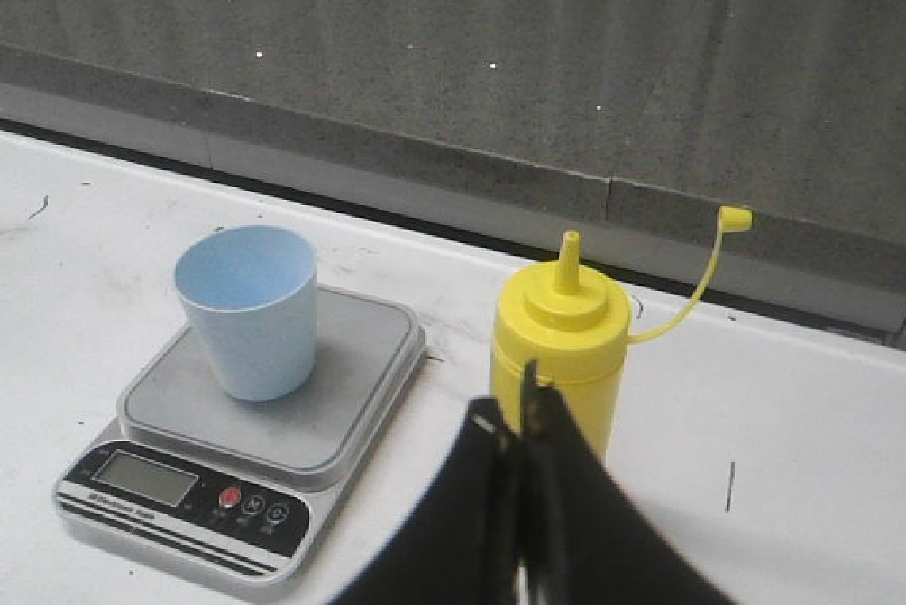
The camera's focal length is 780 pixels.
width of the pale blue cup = 6.4 cm
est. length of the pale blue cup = 9.7 cm
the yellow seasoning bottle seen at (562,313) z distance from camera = 34.0 cm
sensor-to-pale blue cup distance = 45.1 cm
